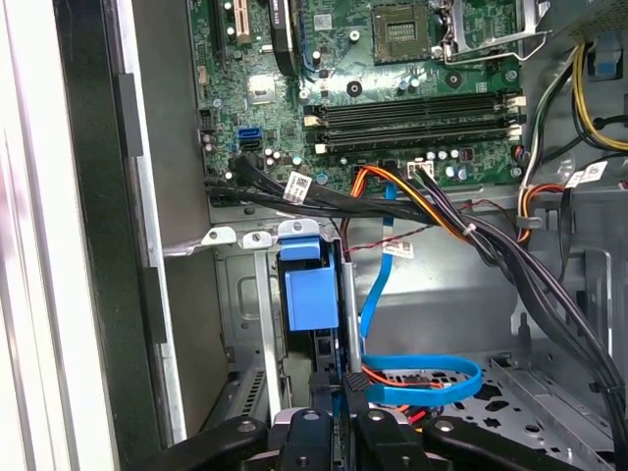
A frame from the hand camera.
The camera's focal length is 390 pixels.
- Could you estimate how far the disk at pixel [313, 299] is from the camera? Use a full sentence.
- The distance between the lens and the disk at pixel [313, 299] is 16.8 cm.
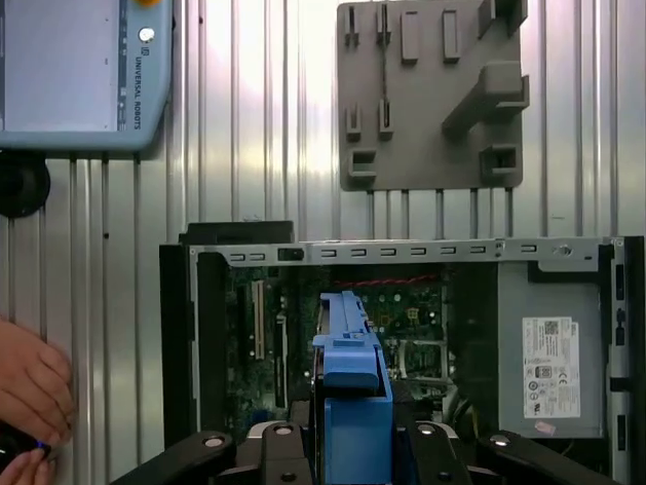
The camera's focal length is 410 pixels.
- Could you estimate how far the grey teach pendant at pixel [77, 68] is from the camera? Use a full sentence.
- The distance between the lens and the grey teach pendant at pixel [77, 68] is 45.5 cm.
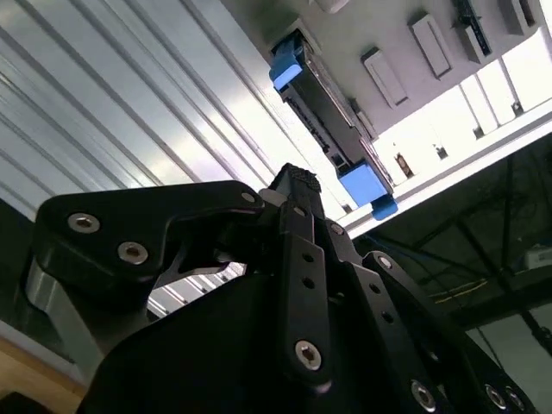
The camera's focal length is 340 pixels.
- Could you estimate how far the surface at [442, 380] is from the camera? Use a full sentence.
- The distance between the lens and the surface at [442, 380] is 9.3 cm.
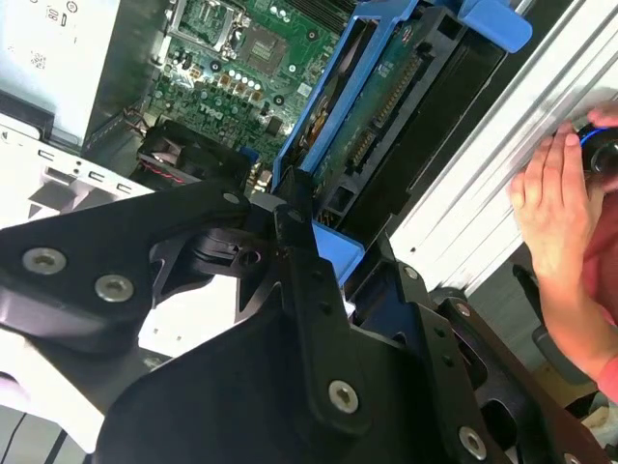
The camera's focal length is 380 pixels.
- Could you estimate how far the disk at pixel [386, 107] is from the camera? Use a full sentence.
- The distance between the lens and the disk at pixel [386, 107] is 11.9 cm.
